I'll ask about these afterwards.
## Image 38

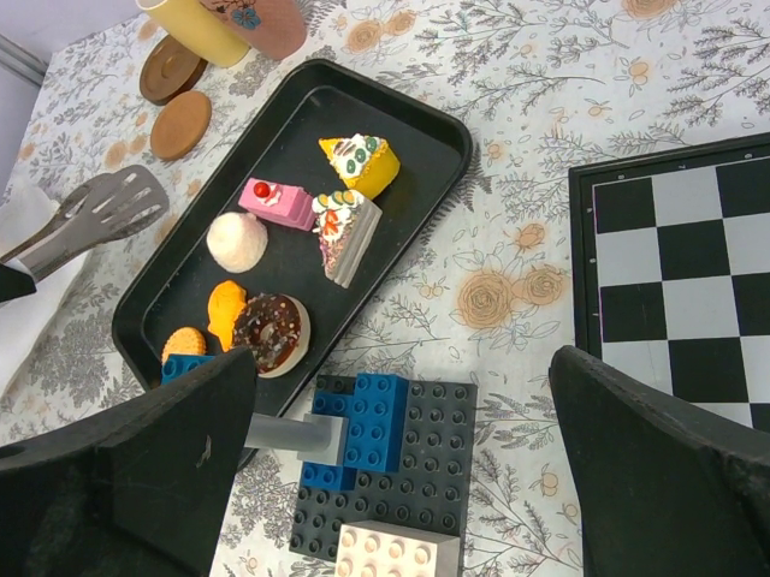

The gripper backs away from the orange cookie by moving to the right.
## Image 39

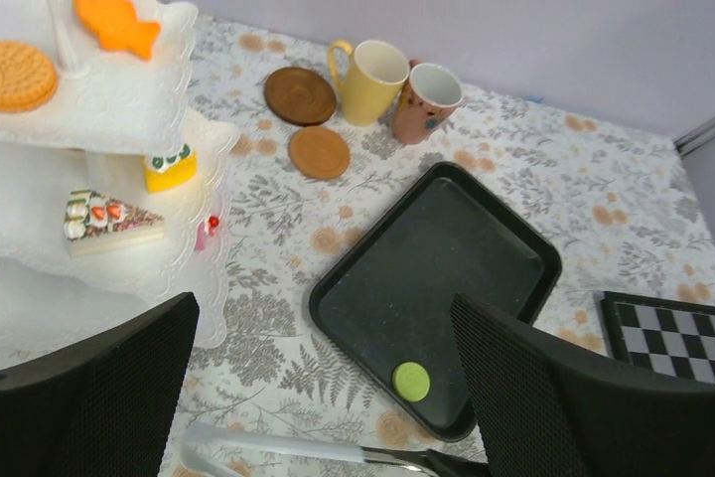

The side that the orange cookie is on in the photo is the left.
